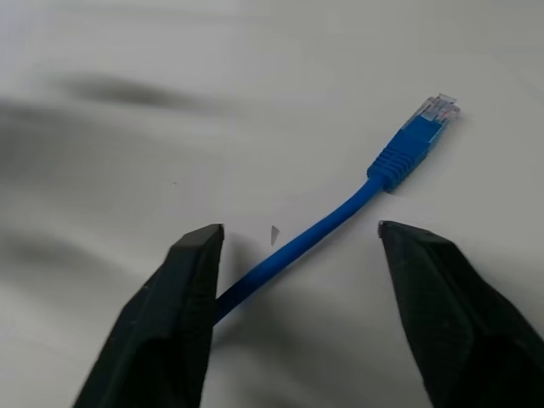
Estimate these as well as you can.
1. Can you tell how far the point at (183, 262) is from the camera?
2.9 inches
2. Distance of the point at (461, 310) from the lens?
2.4 inches
3. Now find how far the point at (183, 262) is from the point at (414, 133).
3.7 inches
4. Estimate how far from the lens the point at (261, 264) is.
4.0 inches
